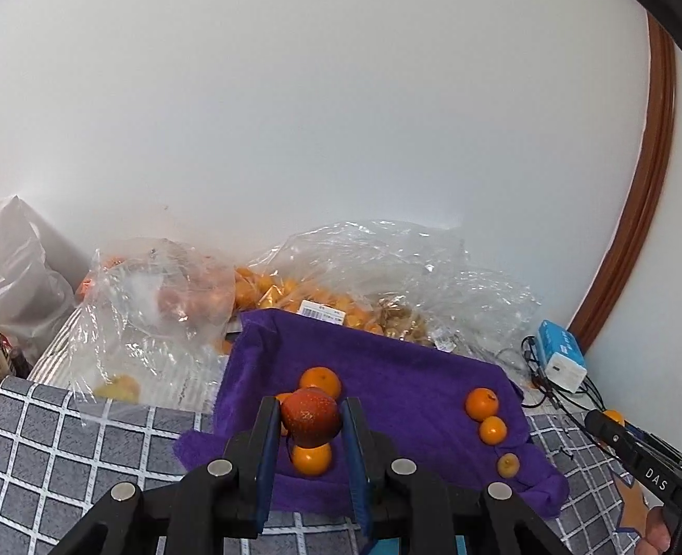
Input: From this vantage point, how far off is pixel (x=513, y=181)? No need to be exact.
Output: I'd say 0.47 m.
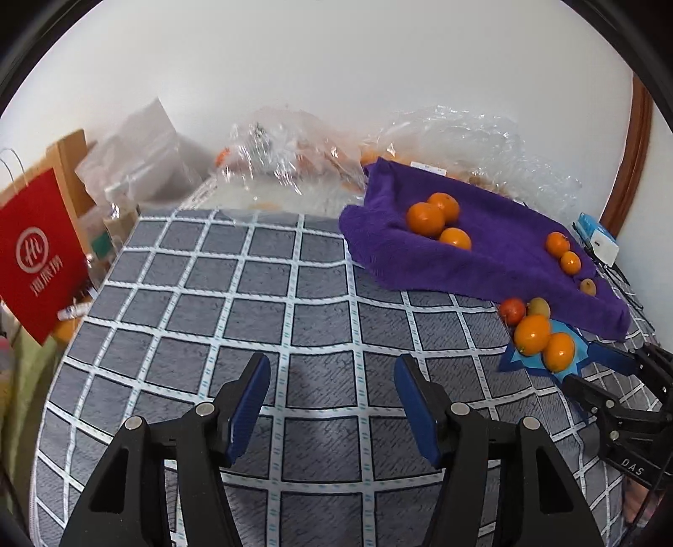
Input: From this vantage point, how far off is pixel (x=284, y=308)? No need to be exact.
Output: I'd say 0.17 m.
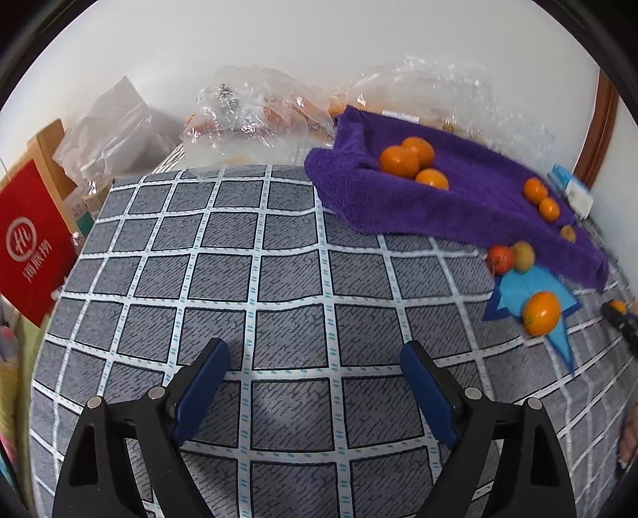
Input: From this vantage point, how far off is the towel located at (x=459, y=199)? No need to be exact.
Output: I'd say 0.15 m.
